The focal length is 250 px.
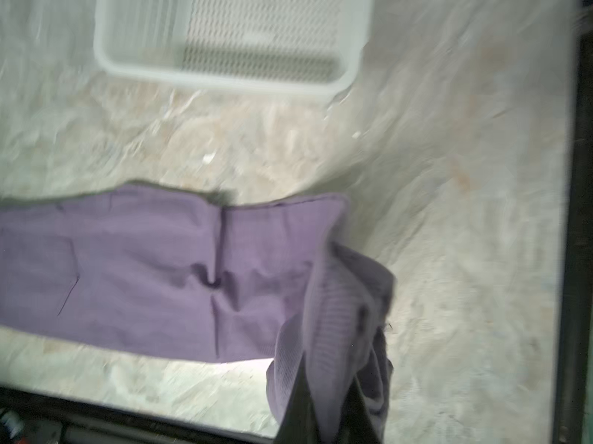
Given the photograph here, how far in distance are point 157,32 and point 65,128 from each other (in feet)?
0.752

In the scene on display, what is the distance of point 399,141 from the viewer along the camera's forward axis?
1.214 ft

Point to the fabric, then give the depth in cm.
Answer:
[132,269], 43.4 cm

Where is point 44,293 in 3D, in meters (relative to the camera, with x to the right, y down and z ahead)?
(-0.420, 0.112, 0.459)

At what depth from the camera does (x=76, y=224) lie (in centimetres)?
45.4

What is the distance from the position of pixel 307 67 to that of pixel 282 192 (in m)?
0.196

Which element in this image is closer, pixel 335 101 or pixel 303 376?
pixel 303 376

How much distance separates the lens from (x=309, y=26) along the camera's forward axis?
41.0cm

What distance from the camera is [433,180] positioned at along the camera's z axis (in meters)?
0.360

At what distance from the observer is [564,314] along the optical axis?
1.115ft

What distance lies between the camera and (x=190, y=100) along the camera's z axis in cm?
43.0

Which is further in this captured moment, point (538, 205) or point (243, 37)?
point (243, 37)

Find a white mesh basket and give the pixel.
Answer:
(229, 46)

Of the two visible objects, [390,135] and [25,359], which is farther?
[25,359]

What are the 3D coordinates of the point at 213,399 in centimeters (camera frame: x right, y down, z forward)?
(-12.8, 25.8, 40.4)

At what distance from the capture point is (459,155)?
1.161 feet

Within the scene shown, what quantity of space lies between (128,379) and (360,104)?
0.554 m

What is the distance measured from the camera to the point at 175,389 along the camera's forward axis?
41.5cm

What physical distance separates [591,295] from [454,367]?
23.8 cm
